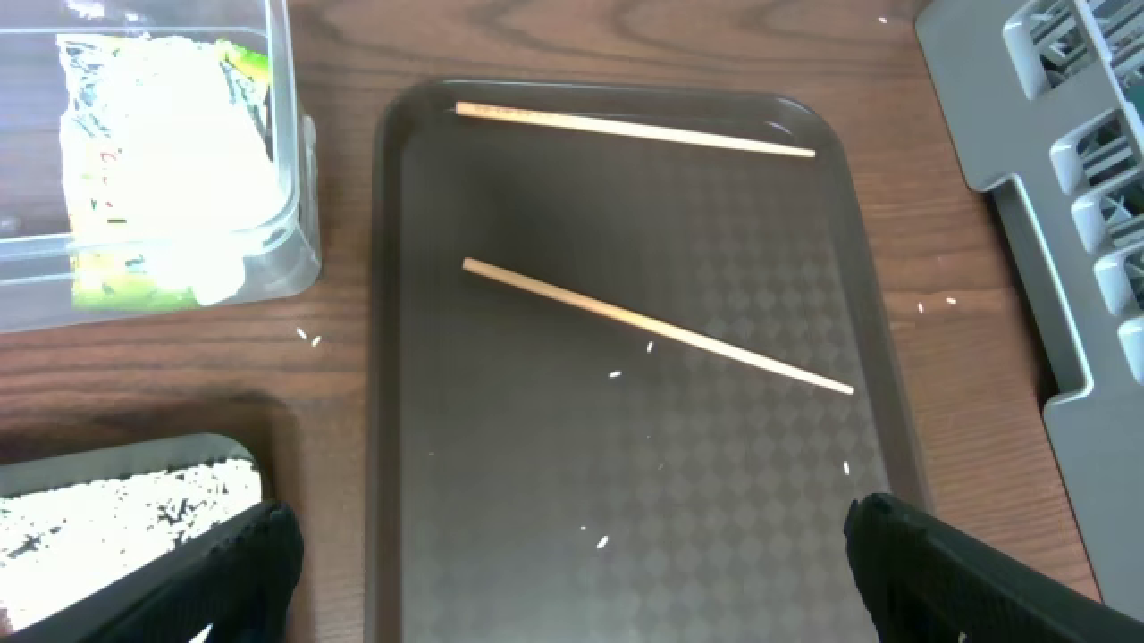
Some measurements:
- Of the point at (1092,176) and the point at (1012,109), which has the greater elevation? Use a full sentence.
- The one that's higher is the point at (1092,176).
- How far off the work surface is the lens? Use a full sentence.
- The lens's height over the work surface is 31.3 cm.
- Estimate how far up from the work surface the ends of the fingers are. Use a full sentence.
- The fingertips are 21.4 cm off the work surface.
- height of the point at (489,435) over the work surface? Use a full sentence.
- The point at (489,435) is 0.0 cm above the work surface.
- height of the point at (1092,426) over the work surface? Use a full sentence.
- Relative to the work surface, the height of the point at (1092,426) is 2.8 cm.
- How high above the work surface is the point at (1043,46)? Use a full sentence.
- Relative to the work surface, the height of the point at (1043,46) is 7.5 cm.
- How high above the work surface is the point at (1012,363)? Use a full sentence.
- Measured up from the work surface, the point at (1012,363) is at 0.0 cm.
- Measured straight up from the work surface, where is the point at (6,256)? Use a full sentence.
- Relative to the work surface, the height of the point at (6,256) is 9.1 cm.
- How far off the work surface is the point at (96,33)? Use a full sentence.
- The point at (96,33) is 7.0 cm above the work surface.
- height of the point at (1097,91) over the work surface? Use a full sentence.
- Relative to the work surface, the height of the point at (1097,91) is 9.5 cm.
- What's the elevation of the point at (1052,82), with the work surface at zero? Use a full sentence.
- The point at (1052,82) is 7.1 cm above the work surface.
